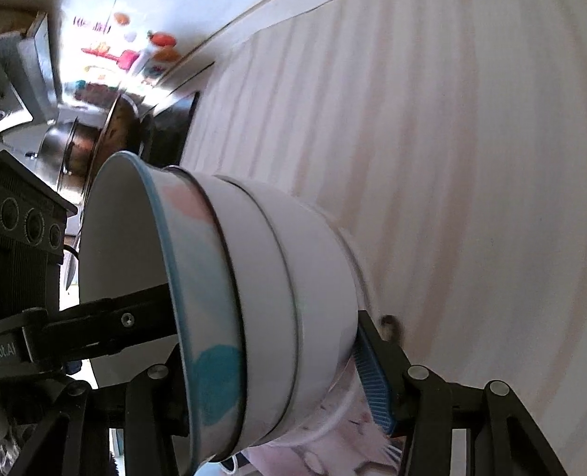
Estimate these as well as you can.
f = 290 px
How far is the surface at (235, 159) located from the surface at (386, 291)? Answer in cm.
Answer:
about 25.0 centimeters
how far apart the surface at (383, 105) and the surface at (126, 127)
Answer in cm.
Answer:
about 45.5 centimeters
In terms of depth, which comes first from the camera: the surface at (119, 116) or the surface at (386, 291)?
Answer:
the surface at (386, 291)
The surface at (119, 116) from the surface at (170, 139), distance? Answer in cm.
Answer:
about 13.0 centimeters
